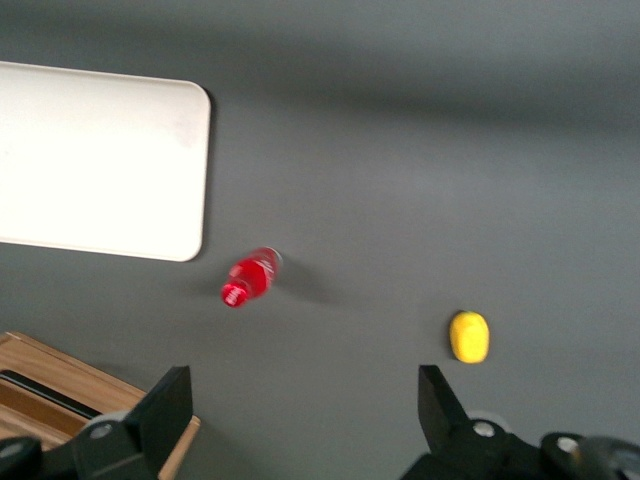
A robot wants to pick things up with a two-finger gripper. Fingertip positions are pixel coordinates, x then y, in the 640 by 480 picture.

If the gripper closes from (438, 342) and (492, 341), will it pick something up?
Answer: Yes

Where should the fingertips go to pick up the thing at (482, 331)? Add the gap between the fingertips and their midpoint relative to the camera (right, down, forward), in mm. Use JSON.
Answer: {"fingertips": [[440, 331], [492, 338]], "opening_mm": 82, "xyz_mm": [221, 147, 598]}

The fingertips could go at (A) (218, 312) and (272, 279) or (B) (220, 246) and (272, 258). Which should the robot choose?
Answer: A

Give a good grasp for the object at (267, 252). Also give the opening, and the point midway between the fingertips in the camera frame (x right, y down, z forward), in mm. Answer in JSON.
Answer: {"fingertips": [[226, 269], [261, 298]], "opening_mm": 52, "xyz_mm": [-94, 51, 448]}

